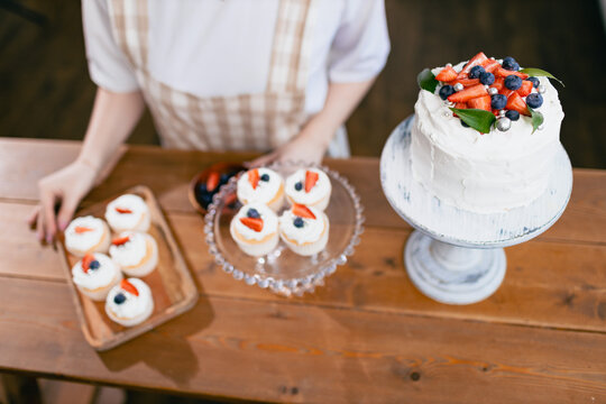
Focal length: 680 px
**Point (120, 24) nearer to the lens than the white wooden cake stand at (459, 232)? Answer yes or no.**
No.

**What's the depth of the sliced strawberry at (468, 93) in this frame (inches)? Roughly is fine. Leave out the unit.**
31

**Which is farther from the spot the photo was taken from, the dark bowl or the white frosted cake?**
dark bowl

**i need the depth for the cupcake at (255, 229)
Report lengths in inches. Roughly is fine. Leave out the unit.**
37

